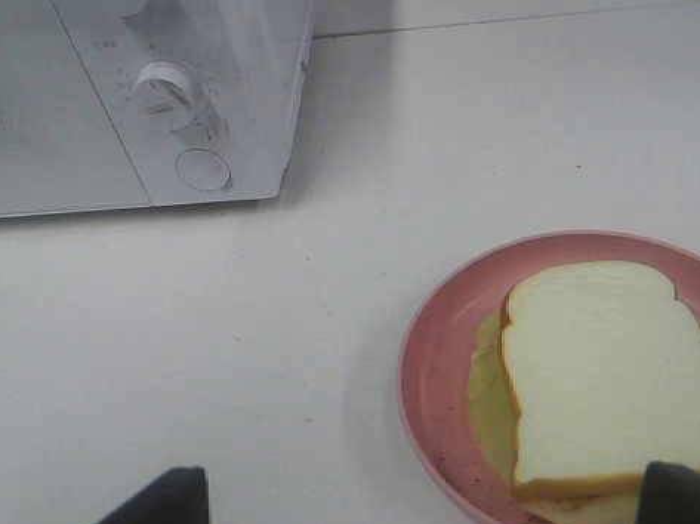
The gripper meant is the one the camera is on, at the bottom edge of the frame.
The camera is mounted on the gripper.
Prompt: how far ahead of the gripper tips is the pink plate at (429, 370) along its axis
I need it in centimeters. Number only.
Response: 29

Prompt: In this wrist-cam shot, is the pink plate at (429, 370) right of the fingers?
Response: yep

